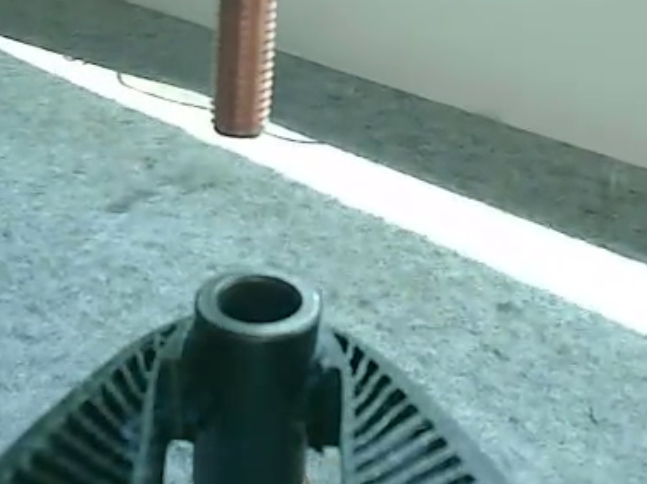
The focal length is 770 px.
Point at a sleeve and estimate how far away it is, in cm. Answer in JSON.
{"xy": [246, 374], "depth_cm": 11.0}
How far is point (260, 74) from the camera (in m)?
0.122
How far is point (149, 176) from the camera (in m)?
0.413
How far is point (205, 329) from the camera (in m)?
0.111
